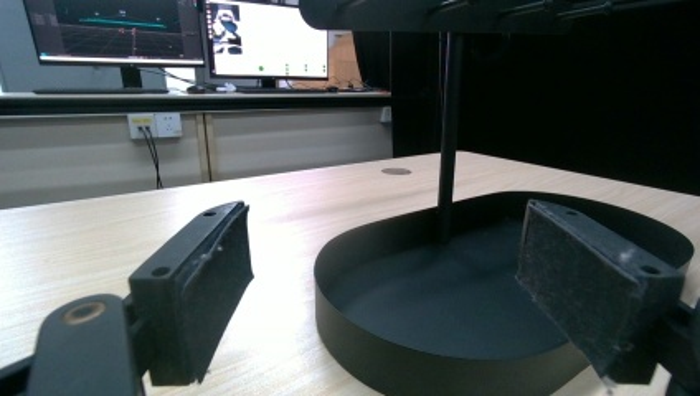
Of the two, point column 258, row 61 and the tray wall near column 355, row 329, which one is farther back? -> point column 258, row 61
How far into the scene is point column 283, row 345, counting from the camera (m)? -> about 0.193 metres
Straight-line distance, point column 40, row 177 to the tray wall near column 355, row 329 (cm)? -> about 141.9 centimetres
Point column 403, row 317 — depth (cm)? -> about 21.3 centimetres
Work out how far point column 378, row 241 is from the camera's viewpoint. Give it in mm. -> about 281 millimetres
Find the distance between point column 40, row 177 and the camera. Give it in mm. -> about 1154 millimetres
